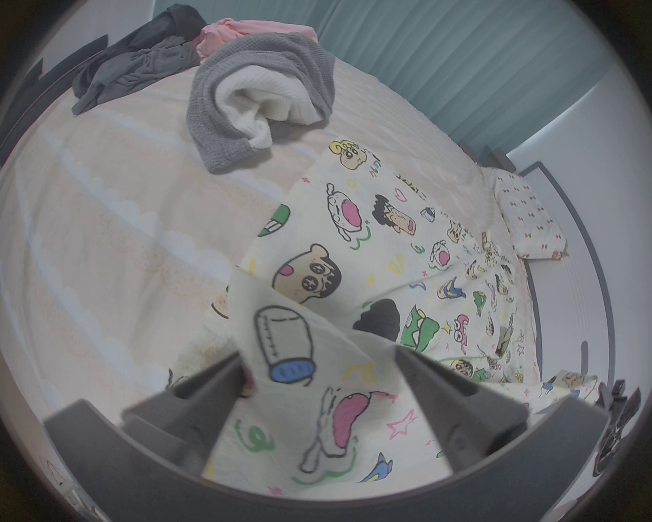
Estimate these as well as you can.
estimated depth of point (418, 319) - 5.5 in
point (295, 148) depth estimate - 6.7 in
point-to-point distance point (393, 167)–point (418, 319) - 8.5 in
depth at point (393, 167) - 9.3 in
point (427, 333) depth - 5.3 in
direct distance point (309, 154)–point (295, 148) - 0.6 in
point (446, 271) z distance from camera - 7.5 in
